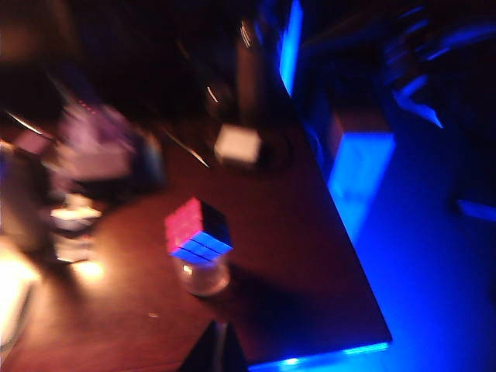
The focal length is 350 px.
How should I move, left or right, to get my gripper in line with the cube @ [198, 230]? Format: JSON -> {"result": "left"}
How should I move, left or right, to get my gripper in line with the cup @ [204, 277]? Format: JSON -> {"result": "left"}
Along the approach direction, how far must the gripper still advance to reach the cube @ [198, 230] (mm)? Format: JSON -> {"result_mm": 287}
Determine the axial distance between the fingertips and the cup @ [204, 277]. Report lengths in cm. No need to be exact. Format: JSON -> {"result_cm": 31}
